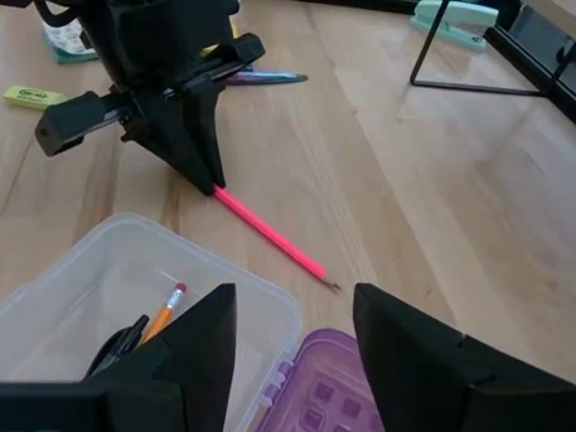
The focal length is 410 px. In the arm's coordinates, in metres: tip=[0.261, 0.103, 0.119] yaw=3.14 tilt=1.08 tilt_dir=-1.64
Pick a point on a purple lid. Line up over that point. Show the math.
Purple lid: pixel (322, 420)
Going straight down, the gripper lands at: (250, 413)
Error right in the picture ≈ 0.042 m
Error up in the picture ≈ 0.007 m
Picture right, in the arm's axes = (cos(yaw), sin(yaw)) = (cos(3.14), sin(3.14)) = (-1.000, 0.002)
Picture up, in the arm's axes = (-sin(yaw), cos(yaw)) = (-0.002, -1.000)
Move = error right × picture right + error up × picture up = 0.042 × (-1.000, 0.002) + 0.007 × (-0.002, -1.000) = (-0.042, -0.007) m
New position = tip + move = (0.261, 0.103) + (-0.042, -0.007) = (0.219, 0.096) m
Distance to move = √((-0.042)² + (-0.007)²) = 0.043 m
Lined up to begin with (within 0.02 m)? 0.043 ≥ 0.02, so no
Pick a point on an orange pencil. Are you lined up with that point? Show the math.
Orange pencil: pixel (182, 285)
Going straight down, the gripper lands at: (250, 413)
Error right in the picture ≈ -0.040 m
Error up in the picture ≈ 0.082 m
Picture right, in the arm's axes = (cos(yaw), sin(yaw)) = (cos(3.14), sin(3.14)) = (-1.000, 0.002)
Picture up, in the arm's axes = (-sin(yaw), cos(yaw)) = (-0.002, -1.000)
Move = error right × picture right + error up × picture up = -0.040 × (-1.000, 0.002) + 0.082 × (-0.002, -1.000) = (0.040, -0.082) m
New position = tip + move = (0.261, 0.103) + (0.040, -0.082) = (0.301, 0.021) m
Distance to move = √(0.040² + (-0.082)²) = 0.091 m
Lined up (within 0.02 m)? 0.091 ≥ 0.02, so no
